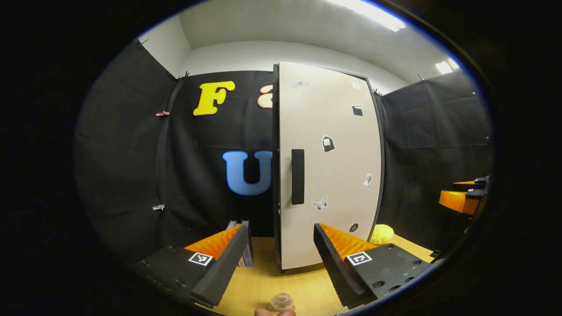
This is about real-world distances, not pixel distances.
What is the distance between pixel (212, 109) and pixel (259, 260), measured point to point?
I get 108.5 centimeters.
Estimate depth: pixel (181, 80).
Close to 77.5 centimeters.
nearer the camera? pixel (361, 185) or pixel (232, 156)
Pixel (361, 185), I think.
Depth check: which is nearer the camera, pixel (259, 260) or pixel (383, 124)?
Pixel (259, 260).
Give the 3D distance separating pixel (188, 109) and pixel (181, 80).
They're about 38.9 centimeters apart.
what is distance of pixel (188, 109) to the camera
Somewhere near 78.5 centimeters.
At what distance from the camera does pixel (212, 109) appear?
The depth is 82.6 centimeters.
Distance between pixel (383, 124) and pixel (232, 156) please
122.8 centimeters
